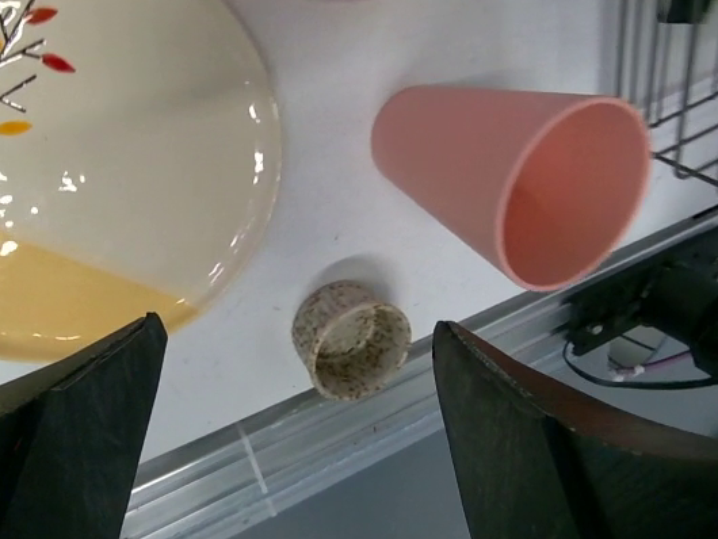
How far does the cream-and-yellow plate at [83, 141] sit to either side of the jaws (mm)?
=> 105 left
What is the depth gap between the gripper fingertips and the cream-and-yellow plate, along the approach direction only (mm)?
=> 119
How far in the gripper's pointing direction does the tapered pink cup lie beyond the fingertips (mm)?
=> 140
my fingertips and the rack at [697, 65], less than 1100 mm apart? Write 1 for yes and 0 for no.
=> 1
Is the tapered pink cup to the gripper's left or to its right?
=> right
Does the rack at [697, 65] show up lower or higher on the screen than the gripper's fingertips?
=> higher
